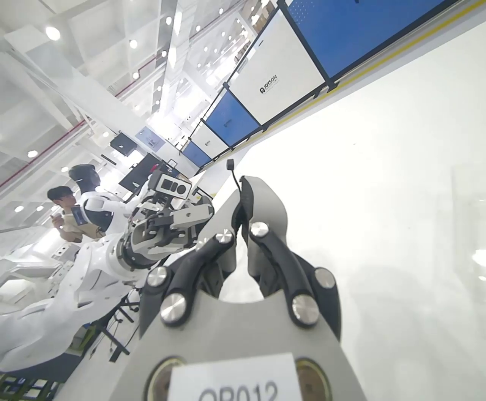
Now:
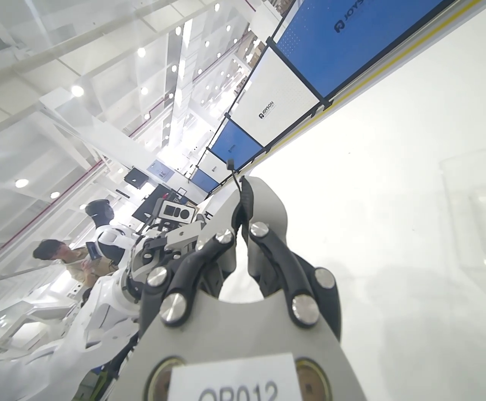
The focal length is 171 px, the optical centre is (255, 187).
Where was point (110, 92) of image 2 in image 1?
[93, 41]
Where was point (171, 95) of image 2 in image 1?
[164, 53]
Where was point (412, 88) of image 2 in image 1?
[430, 82]
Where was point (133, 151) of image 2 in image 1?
[120, 114]
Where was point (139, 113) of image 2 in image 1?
[127, 71]
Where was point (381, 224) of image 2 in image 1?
[377, 221]
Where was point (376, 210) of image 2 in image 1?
[374, 206]
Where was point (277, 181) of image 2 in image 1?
[275, 164]
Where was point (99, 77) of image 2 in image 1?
[81, 22]
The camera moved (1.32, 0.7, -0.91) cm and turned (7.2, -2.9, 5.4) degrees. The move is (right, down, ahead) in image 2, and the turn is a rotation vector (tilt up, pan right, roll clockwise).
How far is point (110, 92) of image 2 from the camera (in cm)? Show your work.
Match in image 1: (93, 41)
Lens distortion: small
With the camera's turn undone = (93, 41) rotated by (-7.2, 2.9, -5.4) degrees = (111, 93)
Shift in x = 111 - 110 = 1 px, too small to triangulate
Depth ≈ 327.5 cm
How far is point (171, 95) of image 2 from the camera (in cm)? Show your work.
Match in image 1: (164, 53)
Lens distortion: small
With the camera's turn undone = (164, 53) rotated by (-7.2, 2.9, -5.4) degrees = (172, 95)
Shift in x = 172 - 171 = 1 px, too small to triangulate
Depth ≈ 458.5 cm
